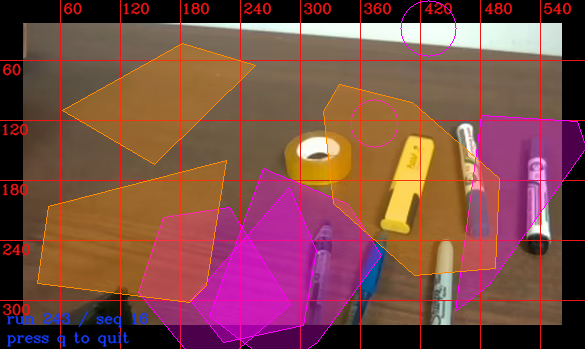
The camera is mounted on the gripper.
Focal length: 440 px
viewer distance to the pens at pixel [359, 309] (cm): 27
